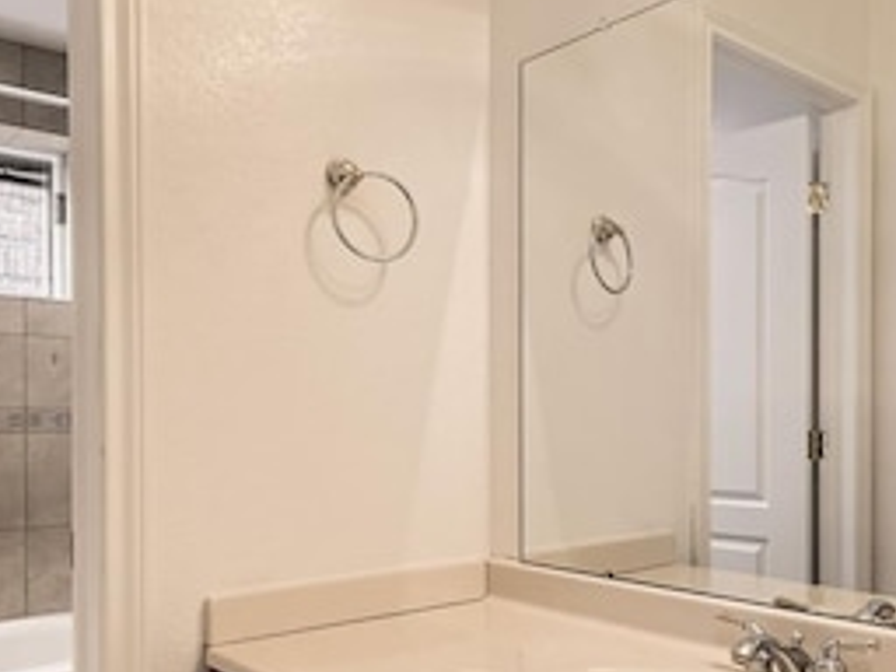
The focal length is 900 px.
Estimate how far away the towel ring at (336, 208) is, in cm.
142.9
